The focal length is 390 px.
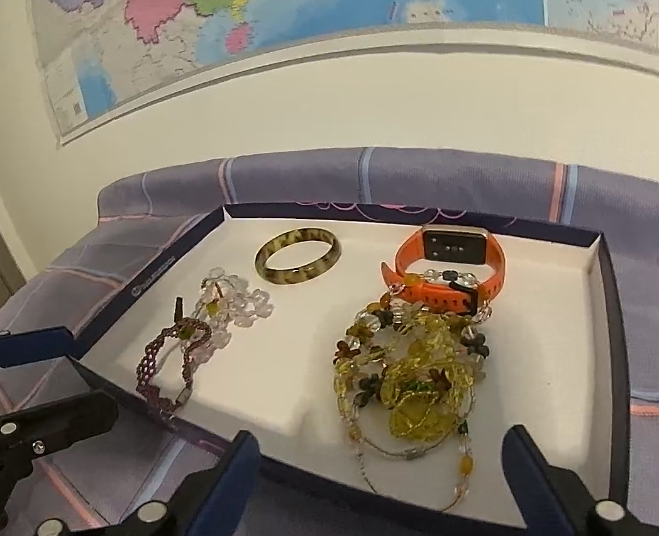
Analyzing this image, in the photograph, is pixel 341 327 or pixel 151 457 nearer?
pixel 151 457

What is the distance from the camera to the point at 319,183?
361mm

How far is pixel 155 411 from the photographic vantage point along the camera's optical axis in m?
0.153

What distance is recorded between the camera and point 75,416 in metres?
0.114

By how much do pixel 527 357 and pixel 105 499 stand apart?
226mm

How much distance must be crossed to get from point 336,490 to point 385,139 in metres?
0.295

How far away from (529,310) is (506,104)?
17.4cm

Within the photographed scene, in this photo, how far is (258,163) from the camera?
392mm

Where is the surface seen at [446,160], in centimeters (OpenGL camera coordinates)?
(9.3, 9.1, -30.0)

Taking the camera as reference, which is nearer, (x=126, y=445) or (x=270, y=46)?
(x=126, y=445)

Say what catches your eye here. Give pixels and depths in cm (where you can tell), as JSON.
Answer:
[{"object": "mottled bangle", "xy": [295, 276]}, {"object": "orange watch", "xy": [453, 245], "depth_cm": 23.1}, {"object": "clear bead bracelet", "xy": [238, 300]}, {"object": "purple woven bracelet", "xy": [156, 366]}]

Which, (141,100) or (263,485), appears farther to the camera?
(141,100)

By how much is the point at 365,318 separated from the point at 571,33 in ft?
0.843

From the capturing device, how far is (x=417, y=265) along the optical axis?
0.242 metres

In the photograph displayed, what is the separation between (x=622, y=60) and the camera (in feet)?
0.630

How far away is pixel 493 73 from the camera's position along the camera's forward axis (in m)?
0.255

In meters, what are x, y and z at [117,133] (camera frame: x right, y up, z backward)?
(-0.324, 0.216, -0.499)

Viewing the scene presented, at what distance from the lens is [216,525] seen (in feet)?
0.228
